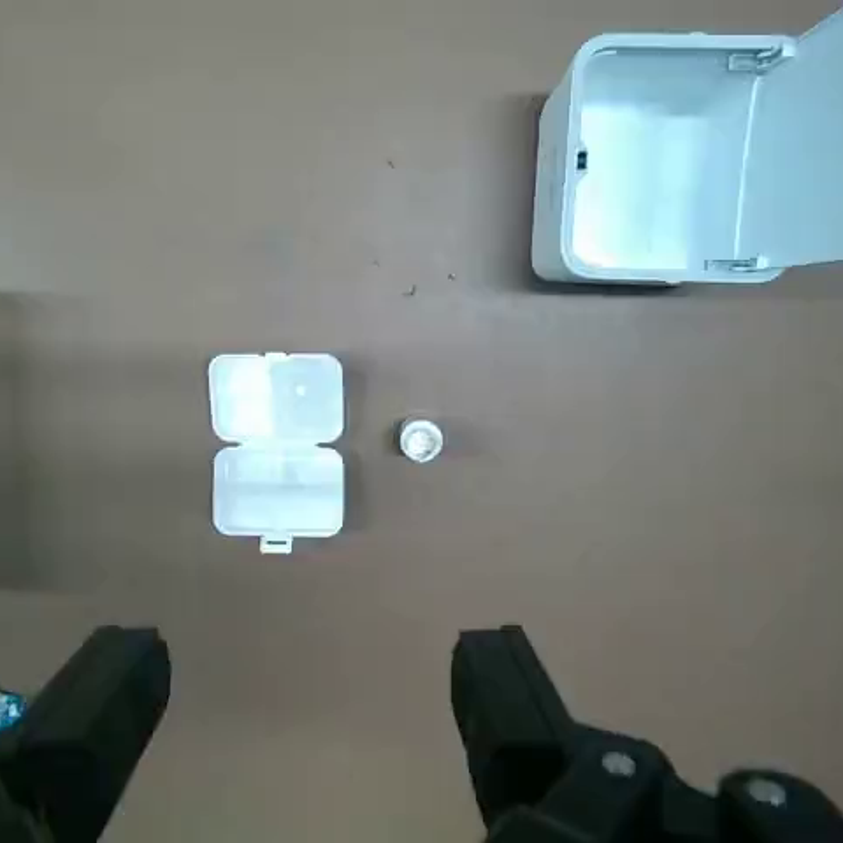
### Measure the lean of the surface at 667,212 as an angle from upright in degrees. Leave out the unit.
88

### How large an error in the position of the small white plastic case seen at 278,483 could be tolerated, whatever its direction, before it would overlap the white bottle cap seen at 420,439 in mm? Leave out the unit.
48

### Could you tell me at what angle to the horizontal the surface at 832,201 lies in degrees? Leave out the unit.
88

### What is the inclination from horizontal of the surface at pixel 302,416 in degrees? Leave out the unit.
9

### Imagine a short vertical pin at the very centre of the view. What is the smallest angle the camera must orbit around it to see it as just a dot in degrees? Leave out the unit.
10

